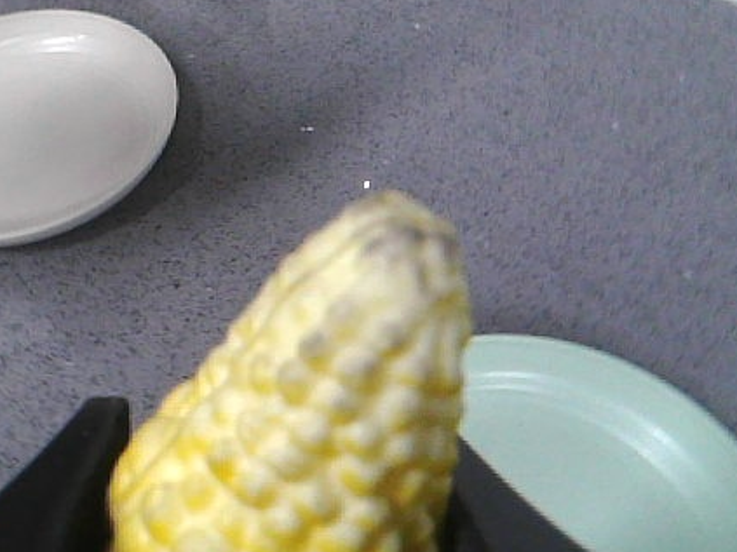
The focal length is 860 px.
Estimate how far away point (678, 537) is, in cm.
35.0
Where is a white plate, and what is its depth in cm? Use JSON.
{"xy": [27, 117], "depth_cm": 55.1}
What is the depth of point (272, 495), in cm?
7.5
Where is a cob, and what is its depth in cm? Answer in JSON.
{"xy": [279, 495], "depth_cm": 7.5}
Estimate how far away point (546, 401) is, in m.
0.389
